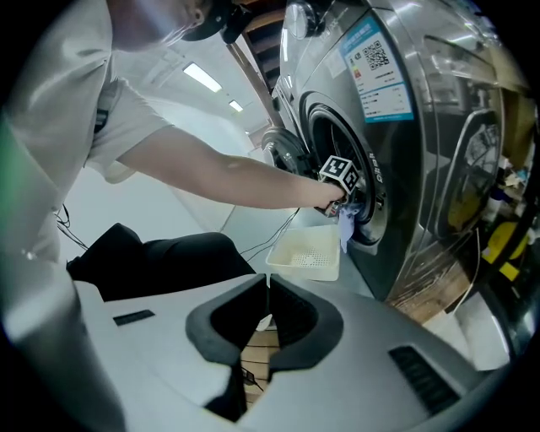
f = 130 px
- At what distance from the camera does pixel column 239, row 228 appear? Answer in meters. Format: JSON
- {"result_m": 1.471}
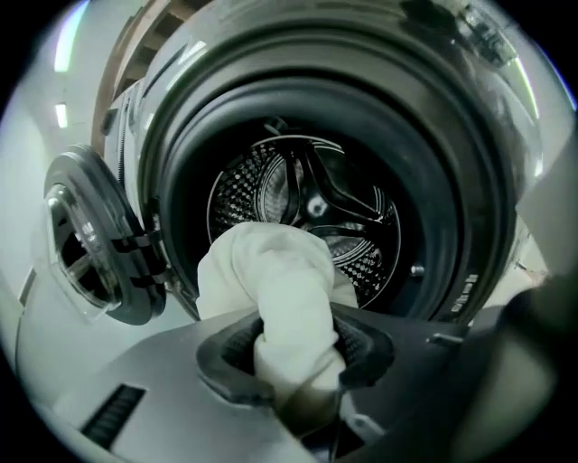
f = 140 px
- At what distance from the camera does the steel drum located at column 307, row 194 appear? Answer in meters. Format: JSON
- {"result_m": 0.531}
